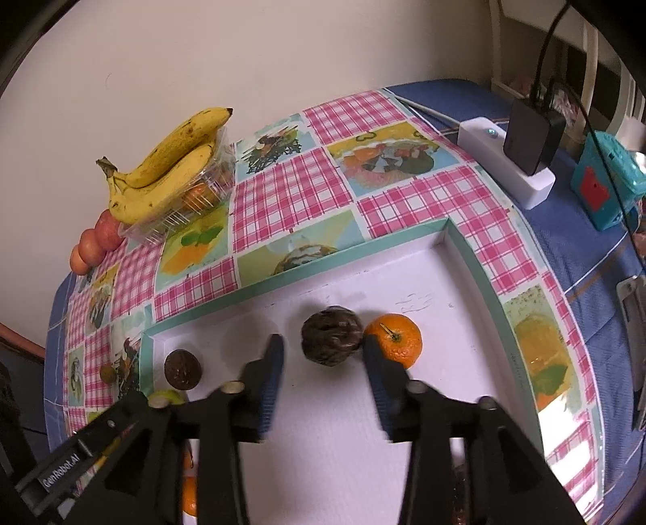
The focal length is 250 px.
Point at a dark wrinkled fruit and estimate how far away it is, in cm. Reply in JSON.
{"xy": [333, 332], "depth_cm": 11.7}
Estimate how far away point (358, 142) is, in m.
0.25
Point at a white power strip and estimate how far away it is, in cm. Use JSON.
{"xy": [481, 137], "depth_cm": 17.5}
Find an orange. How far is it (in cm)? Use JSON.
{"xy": [398, 334], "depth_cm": 12.6}
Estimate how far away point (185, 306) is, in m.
0.21
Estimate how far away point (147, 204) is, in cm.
22.8
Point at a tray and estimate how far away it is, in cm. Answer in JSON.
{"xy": [326, 463], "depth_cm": 12.8}
